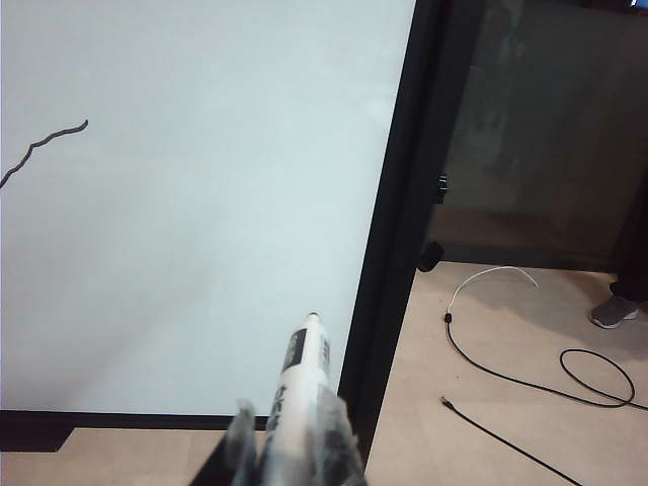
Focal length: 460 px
- the spot at (238, 100) distance to camera (m): 0.28
- the spot at (491, 293) camera depth (m): 2.03
- camera distance difference the spot at (497, 439) vs the spot at (253, 357) (m): 0.90
- the spot at (58, 159) depth estimate (m): 0.29
- range to the spot at (572, 183) (m): 2.10
